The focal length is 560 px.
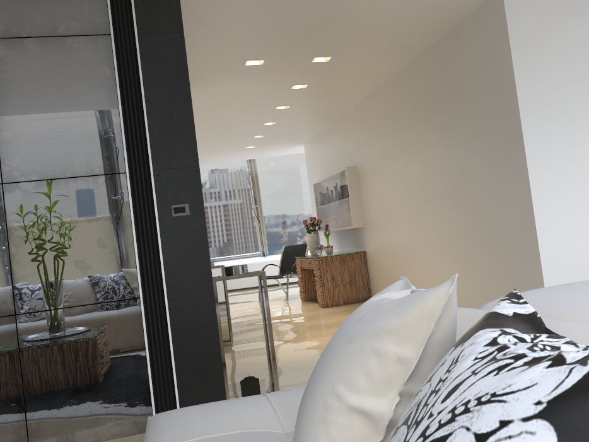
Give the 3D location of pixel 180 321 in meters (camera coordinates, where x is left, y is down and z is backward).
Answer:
(0.71, 0.62, -3.48)

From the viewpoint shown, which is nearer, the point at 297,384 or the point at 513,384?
the point at 513,384

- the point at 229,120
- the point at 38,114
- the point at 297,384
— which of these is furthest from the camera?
the point at 229,120

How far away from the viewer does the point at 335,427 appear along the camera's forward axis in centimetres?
100

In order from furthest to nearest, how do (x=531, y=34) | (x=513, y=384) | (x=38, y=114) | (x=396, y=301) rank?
1. (x=531, y=34)
2. (x=38, y=114)
3. (x=396, y=301)
4. (x=513, y=384)

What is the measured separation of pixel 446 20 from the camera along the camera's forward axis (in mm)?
5191

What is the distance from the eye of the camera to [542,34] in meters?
4.70

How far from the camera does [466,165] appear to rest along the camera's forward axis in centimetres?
547

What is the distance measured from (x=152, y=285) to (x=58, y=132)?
109 centimetres

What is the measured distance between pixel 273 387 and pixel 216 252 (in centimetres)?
1034

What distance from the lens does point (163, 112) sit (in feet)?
11.6

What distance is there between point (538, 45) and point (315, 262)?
179 inches

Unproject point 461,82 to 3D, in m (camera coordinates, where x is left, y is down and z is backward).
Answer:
(-1.61, -1.33, -5.39)

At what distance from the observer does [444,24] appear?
17.4 feet

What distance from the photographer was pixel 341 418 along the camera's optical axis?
100 centimetres

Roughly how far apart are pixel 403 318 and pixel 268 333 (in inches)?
108

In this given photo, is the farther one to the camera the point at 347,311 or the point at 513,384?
the point at 347,311

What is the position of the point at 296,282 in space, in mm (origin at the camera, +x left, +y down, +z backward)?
(-54, 1514, -13862)

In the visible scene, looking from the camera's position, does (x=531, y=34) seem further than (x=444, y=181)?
No

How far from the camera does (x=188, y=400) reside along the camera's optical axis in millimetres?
3463

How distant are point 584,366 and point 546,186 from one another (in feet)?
14.6

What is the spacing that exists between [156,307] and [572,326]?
2.85 metres

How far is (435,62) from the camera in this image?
5.82m
